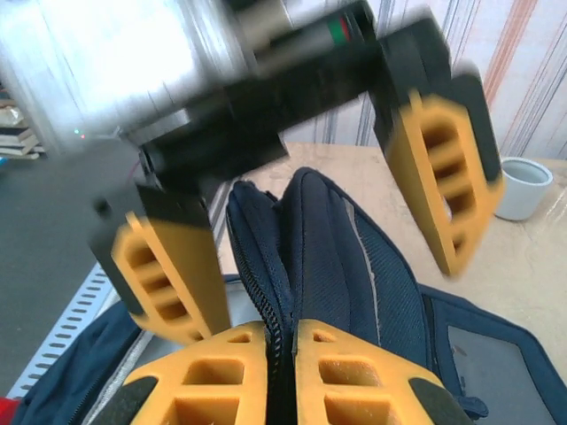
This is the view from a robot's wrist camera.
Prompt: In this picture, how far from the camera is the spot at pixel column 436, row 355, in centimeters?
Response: 33.3 cm

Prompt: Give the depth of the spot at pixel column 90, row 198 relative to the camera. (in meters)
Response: 0.579 m

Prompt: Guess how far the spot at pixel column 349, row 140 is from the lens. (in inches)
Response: 31.0 in

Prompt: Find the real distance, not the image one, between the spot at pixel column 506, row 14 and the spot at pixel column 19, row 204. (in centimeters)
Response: 88.9 cm

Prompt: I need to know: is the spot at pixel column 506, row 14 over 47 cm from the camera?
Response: yes

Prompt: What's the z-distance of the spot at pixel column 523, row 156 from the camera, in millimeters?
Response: 758 mm

